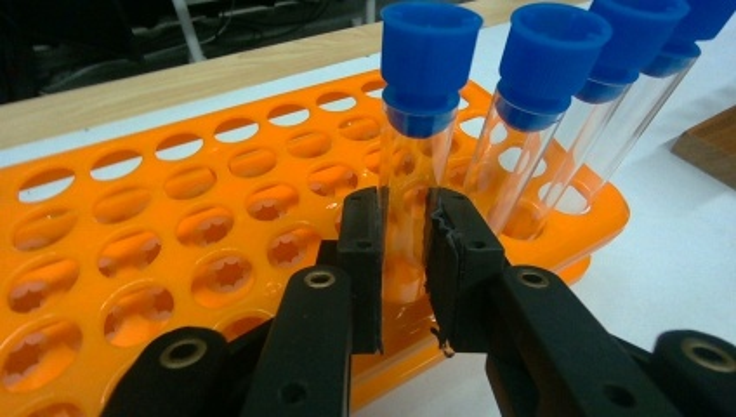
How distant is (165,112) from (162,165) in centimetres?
12.6

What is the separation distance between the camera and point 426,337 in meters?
0.09

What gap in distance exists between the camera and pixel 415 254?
8.2cm

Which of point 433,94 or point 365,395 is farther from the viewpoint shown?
point 365,395

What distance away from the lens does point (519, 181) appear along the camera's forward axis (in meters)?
0.08

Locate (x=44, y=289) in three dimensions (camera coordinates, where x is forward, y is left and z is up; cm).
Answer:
(10.7, 9.3, -2.3)

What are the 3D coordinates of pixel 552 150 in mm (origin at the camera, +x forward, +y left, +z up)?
(94, -46, 15)

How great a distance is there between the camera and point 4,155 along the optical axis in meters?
0.21

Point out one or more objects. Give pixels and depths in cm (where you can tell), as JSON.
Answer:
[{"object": "orange rack", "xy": [174, 226], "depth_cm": 11.9}, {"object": "clear test tube", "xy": [408, 164]}]

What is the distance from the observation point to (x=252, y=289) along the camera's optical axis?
0.10 meters

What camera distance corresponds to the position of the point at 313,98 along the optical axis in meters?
0.17

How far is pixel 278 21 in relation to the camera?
180.7cm

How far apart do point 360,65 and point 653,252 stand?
222mm

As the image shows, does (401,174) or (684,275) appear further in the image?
(684,275)

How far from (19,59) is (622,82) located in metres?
1.88

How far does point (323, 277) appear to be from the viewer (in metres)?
0.07

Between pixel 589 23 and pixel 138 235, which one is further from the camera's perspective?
pixel 138 235

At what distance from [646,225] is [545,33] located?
16.6cm
